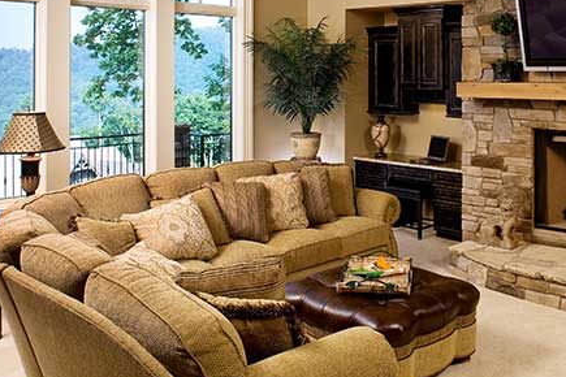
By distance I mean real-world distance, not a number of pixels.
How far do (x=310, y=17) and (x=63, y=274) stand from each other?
18.8ft

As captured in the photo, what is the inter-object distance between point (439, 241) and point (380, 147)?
137 cm

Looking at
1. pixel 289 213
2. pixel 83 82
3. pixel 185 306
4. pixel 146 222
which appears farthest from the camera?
pixel 83 82

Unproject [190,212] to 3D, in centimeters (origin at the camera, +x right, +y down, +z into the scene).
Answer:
(-59, 15, 458)

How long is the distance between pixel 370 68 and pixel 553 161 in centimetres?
263

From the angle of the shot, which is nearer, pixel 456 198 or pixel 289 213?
pixel 289 213

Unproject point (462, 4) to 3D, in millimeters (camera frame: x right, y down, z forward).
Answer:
(1684, -1731, 6401)

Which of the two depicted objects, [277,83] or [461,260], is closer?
[461,260]

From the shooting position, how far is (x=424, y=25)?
702 centimetres

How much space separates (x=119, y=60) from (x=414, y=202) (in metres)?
3.20

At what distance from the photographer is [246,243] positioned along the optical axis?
15.9ft

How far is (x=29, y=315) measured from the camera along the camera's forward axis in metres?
2.87

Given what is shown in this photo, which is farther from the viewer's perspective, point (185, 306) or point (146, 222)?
point (146, 222)

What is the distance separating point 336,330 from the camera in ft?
11.7

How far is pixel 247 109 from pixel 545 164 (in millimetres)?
3138

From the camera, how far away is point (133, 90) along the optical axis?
6.67 m

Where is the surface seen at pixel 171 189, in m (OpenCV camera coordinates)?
(-0.77, 0.00, 5.00)

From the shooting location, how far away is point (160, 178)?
502 centimetres

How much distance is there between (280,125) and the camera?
7.78 m

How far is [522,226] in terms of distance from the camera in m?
5.81

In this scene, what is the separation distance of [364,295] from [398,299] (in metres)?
0.19

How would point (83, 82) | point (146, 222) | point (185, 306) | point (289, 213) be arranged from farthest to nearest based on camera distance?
point (83, 82), point (289, 213), point (146, 222), point (185, 306)

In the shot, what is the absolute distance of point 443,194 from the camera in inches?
267
